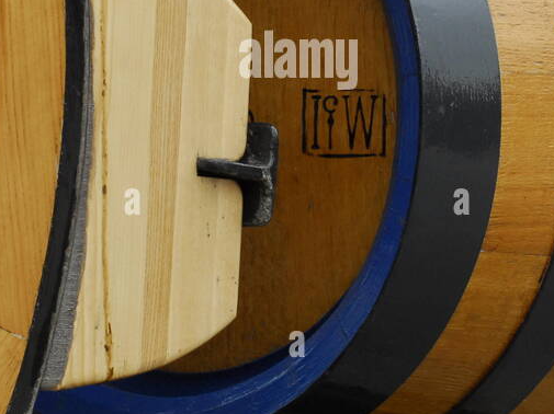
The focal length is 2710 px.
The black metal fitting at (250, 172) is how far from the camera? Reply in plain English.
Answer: That's 2.91 m.
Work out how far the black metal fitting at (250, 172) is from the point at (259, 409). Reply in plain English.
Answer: I get 0.32 m.
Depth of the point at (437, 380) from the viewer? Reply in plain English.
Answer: It's roughly 3.06 m from the lens.
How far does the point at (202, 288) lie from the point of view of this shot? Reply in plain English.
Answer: Approximately 2.91 m.
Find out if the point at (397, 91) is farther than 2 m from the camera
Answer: yep
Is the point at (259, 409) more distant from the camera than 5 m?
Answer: nope
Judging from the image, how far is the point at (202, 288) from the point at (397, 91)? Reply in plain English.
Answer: 0.31 m or so.
